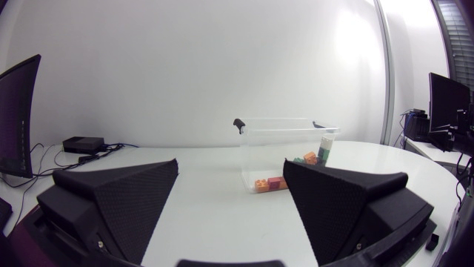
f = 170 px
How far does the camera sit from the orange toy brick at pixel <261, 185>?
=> 16.2 inches.
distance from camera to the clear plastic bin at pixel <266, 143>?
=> 15.0 inches.
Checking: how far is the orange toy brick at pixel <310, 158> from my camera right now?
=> 16.2 inches.
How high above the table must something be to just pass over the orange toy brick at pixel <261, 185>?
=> 1.3 inches.
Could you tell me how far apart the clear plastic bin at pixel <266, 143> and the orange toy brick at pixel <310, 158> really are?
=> 5.8 inches.
